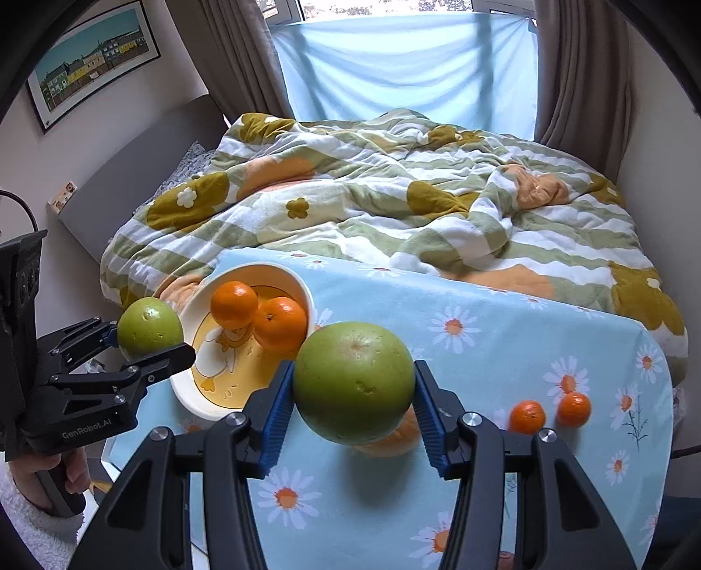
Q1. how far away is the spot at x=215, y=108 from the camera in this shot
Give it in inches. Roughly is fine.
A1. 45 inches

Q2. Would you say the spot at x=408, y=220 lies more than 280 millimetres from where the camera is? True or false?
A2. True

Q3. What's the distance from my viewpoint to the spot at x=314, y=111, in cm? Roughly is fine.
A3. 128 centimetres

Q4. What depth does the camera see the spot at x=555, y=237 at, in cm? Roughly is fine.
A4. 53 centimetres

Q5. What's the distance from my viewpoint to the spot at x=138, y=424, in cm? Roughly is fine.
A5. 26 centimetres

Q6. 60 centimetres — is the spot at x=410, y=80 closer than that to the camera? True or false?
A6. False

